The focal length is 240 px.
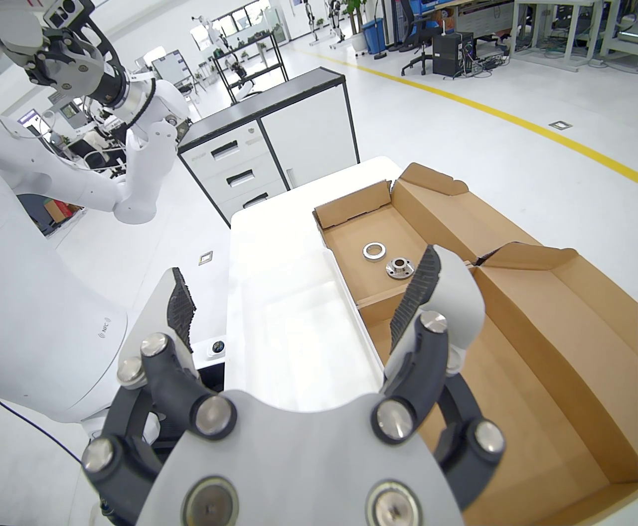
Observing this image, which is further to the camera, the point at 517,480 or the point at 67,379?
the point at 67,379

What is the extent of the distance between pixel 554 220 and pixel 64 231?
17.988ft

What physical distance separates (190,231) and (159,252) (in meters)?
0.331

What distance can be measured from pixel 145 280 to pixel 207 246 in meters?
0.570

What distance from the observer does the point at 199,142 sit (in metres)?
0.981

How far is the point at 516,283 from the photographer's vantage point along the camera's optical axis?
372 mm

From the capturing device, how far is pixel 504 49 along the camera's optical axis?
111.95 inches

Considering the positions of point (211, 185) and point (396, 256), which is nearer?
point (396, 256)

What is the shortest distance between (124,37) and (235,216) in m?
6.984

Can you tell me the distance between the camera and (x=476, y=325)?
2.95 inches

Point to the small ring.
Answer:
(374, 249)

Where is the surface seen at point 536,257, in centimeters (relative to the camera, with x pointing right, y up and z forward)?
(41.8, -0.8, 41.0)

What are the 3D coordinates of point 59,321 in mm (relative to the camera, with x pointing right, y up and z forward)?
(-379, -104, 353)

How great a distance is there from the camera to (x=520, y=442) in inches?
10.84

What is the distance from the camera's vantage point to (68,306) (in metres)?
0.371

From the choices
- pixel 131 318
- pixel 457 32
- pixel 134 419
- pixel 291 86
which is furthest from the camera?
pixel 457 32

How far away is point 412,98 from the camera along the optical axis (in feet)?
9.125

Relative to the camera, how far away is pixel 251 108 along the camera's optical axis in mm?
990
